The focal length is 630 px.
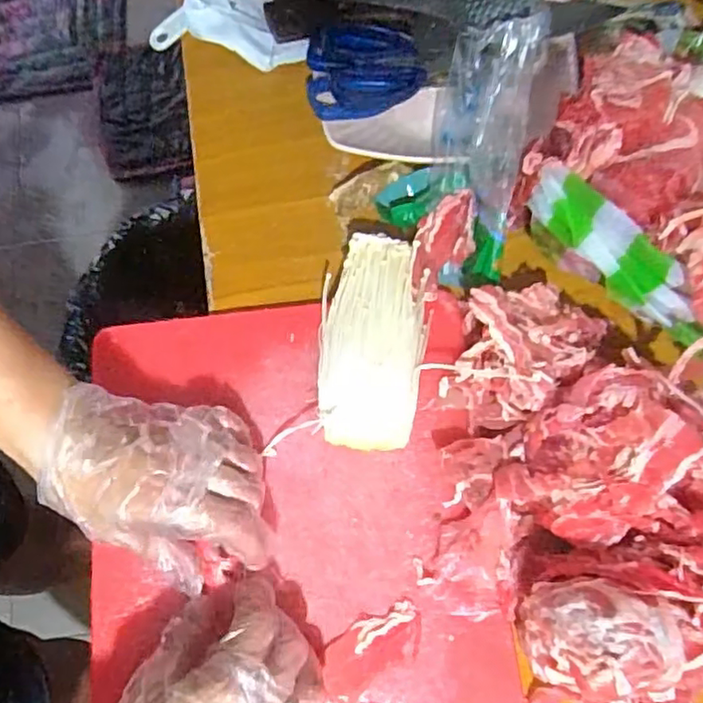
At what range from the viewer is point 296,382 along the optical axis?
0.454 metres

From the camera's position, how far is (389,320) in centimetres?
43.4

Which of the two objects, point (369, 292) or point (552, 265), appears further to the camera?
point (552, 265)

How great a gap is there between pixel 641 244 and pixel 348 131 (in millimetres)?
243

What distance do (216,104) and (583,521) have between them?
0.436m

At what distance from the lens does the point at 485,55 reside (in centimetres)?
48.7

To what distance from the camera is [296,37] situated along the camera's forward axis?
0.533 metres

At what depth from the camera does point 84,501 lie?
1.188ft

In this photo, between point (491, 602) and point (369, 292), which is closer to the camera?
point (491, 602)

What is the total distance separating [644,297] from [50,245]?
50.08 inches

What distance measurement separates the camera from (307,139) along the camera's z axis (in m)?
0.531

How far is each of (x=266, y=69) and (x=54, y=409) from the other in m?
0.351

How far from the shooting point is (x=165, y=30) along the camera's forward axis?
1.829 ft

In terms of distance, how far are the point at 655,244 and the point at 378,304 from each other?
17.5cm

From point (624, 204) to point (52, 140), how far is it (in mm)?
1344

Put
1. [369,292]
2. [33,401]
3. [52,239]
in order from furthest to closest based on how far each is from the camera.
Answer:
[52,239] → [369,292] → [33,401]

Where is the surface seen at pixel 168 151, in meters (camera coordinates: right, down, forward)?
(-0.396, -0.430, 1.355)

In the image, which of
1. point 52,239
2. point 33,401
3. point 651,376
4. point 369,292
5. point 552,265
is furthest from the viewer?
point 52,239

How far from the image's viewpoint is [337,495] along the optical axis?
17.01 inches

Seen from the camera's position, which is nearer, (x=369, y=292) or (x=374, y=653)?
(x=374, y=653)

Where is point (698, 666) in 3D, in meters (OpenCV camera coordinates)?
(0.173, 0.158, 0.315)

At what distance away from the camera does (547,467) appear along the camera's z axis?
0.409 m

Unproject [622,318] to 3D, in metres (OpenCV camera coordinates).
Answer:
(0.208, -0.025, 0.493)
